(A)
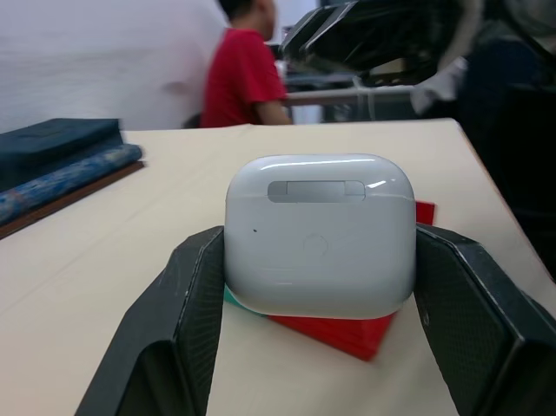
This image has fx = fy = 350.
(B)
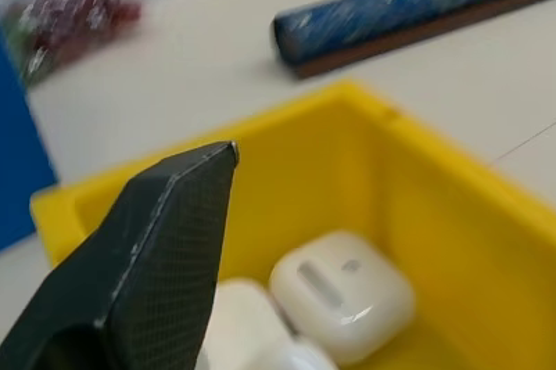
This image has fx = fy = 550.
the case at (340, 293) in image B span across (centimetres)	4.3
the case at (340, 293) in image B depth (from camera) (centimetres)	20.6
